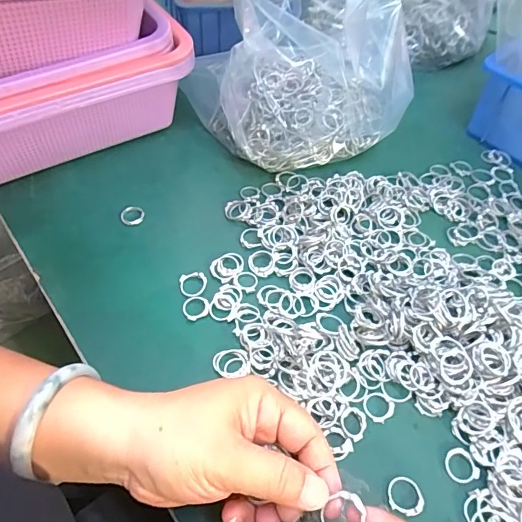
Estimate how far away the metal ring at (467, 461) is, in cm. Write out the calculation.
Opposite edges: (449, 450), (471, 482)
Physical size ≈ 2.5 cm
Size in pixels = √((471 - 449)² + (482 - 450)²) = 39 px
Focal length ≈ 440 px
Depth = focal length × physical size / size in pixels = 440 × 2.5 / 39 = 28.2 cm
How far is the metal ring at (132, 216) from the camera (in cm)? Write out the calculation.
Opposite edges: (119, 216), (144, 216)
Physical size ≈ 2.3 cm
Size in pixels = 144 - 119 = 25 px
Depth = focal length × physical size / size in pixels = 440 × 2.3 / 25 = 40.5 cm
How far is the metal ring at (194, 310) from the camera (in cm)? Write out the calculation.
Opposite edges: (182, 309), (209, 309)
Physical size ≈ 2.2 cm
Size in pixels = 209 - 182 = 27 px
Depth = focal length × physical size / size in pixels = 440 × 2.2 / 27 = 35.9 cm
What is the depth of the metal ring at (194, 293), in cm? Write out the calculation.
Opposite edges: (179, 282), (207, 282)
Physical size ≈ 2.3 cm
Size in pixels = 207 - 179 = 28 px
Depth = focal length × physical size / size in pixels = 440 × 2.3 / 28 = 36.1 cm
